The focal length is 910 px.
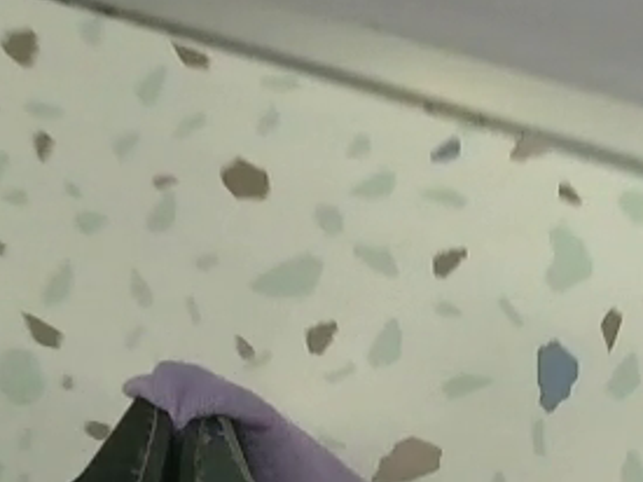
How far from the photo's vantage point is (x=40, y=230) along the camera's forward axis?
1.081 feet

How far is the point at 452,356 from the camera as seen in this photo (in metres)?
0.29

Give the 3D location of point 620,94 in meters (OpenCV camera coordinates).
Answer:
(0.102, -0.050, 0.327)

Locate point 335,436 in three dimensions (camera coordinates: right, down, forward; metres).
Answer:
(0.004, 0.062, 0.288)

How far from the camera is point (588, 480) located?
27.4 cm

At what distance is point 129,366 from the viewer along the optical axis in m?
0.30

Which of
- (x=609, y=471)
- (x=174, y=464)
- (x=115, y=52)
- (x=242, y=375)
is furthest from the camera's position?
(x=115, y=52)

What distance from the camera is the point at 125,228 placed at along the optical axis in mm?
325

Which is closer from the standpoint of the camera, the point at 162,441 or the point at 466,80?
the point at 162,441

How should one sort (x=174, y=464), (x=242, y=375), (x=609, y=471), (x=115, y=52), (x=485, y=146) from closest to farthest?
(x=174, y=464)
(x=609, y=471)
(x=242, y=375)
(x=485, y=146)
(x=115, y=52)

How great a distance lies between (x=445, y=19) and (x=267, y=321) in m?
0.13

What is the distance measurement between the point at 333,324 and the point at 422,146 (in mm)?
71

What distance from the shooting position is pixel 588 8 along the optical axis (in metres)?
0.30

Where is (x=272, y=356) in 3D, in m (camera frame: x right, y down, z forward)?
(-0.017, 0.038, 0.300)

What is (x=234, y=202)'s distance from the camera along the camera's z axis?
1.063ft

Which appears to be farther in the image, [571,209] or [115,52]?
[115,52]

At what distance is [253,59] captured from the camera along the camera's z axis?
361mm

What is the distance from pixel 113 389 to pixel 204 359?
3.3cm

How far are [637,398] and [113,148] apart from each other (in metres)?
0.20

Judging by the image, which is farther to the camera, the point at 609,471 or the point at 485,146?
the point at 485,146

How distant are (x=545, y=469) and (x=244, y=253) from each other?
119mm

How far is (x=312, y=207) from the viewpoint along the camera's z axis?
1.048 feet

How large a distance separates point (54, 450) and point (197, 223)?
9.2 centimetres
